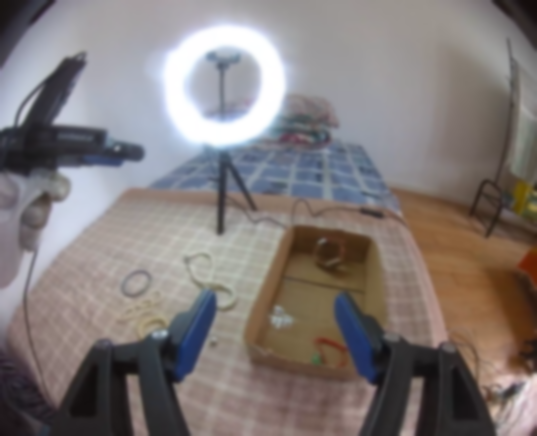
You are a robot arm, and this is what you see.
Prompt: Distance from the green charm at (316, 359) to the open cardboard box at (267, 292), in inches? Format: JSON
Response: {"value_in": 4.8}

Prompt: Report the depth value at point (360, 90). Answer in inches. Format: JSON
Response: {"value_in": 50.0}

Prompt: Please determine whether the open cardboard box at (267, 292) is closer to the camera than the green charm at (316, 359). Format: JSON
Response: {"value": false}

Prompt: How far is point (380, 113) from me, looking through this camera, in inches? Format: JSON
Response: {"value_in": 51.6}

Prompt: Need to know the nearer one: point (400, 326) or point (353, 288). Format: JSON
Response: {"value": "point (400, 326)"}

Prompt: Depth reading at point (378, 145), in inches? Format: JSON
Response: {"value_in": 57.0}

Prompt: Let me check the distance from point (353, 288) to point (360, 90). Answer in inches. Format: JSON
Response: {"value_in": 59.2}

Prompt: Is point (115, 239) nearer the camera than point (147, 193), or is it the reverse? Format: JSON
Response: {"value": "point (115, 239)"}

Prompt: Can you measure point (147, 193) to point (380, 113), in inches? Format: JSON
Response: {"value_in": 62.1}

